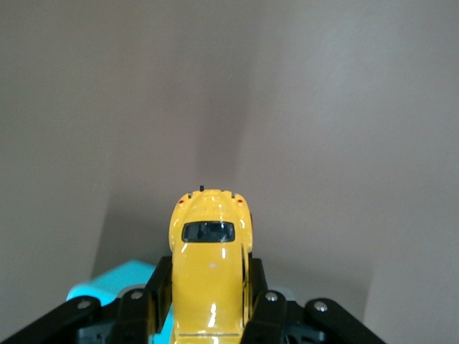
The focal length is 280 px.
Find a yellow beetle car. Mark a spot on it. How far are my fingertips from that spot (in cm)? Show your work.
Where the fingertips would meet: at (212, 274), depth: about 16.4 cm
Yellow beetle car: at (211, 238), depth: about 13.9 cm
Forward = object depth - fingertip depth = 13.9 - 16.4 = -2.5 cm
Right of the fingertips: about 0.1 cm
Down from the fingertips: about -2.7 cm
Straight-line distance = sqrt(forward^2 + right^2 + down^2) = sqrt((-2.5)^2 + 0.1^2 + (-2.7)^2) = 3.7 cm
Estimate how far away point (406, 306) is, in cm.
32.2
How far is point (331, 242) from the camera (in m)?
0.327
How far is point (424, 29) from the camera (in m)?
0.310
